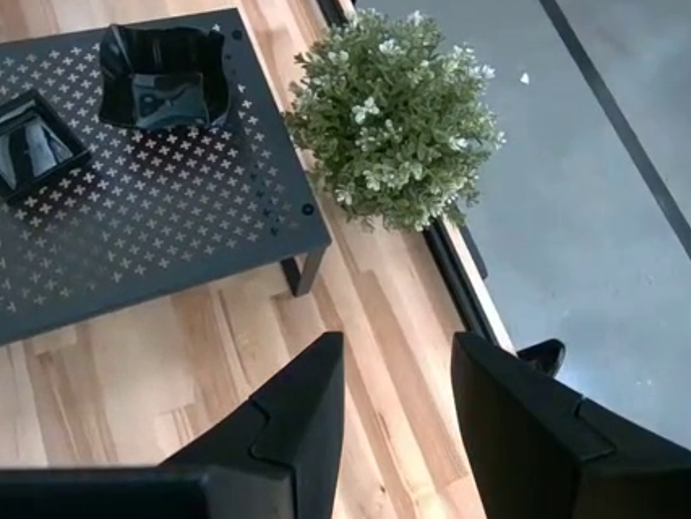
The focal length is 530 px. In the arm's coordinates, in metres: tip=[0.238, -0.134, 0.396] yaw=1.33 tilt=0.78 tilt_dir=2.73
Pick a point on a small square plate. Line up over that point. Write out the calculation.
Small square plate: at (18, 141)
Where the gripper would land: (303, 444)
Gap right in the picture: about -0.207 m
Gap up in the picture: about 0.190 m
Picture right, in the arm's axes = (cos(yaw), sin(yaw)) = (cos(1.33), sin(1.33)) = (0.238, 0.971)
Picture up, in the arm's axes = (-sin(yaw), cos(yaw)) = (-0.971, 0.238)
Move = gap right * picture right + gap up * picture up = -0.207 * (0.238, 0.971) + 0.190 * (-0.971, 0.238) = (-0.234, -0.156) m
New position = tip + move = (0.238, -0.134) + (-0.234, -0.156) = (0.004, -0.290) m
Distance to move = sqrt((-0.234)^2 + (-0.156)^2) = 0.281 m
Lined up already (within 0.02 m)? 0.281 >= 0.02, so no
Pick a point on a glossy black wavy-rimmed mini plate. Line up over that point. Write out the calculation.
Glossy black wavy-rimmed mini plate: at (167, 85)
Where the gripper would land: (303, 444)
Gap right in the picture: about -0.119 m
Gap up in the picture: about 0.262 m
Picture right, in the arm's axes = (cos(yaw), sin(yaw)) = (cos(1.33), sin(1.33)) = (0.238, 0.971)
Picture up, in the arm's axes = (-sin(yaw), cos(yaw)) = (-0.971, 0.238)
Move = gap right * picture right + gap up * picture up = -0.119 * (0.238, 0.971) + 0.262 * (-0.971, 0.238) = (-0.283, -0.053) m
New position = tip + move = (0.238, -0.134) + (-0.283, -0.053) = (-0.045, -0.187) m
Distance to move = sqrt((-0.283)^2 + (-0.053)^2) = 0.288 m
Lined up already (within 0.02 m)? 0.288 >= 0.02, so no
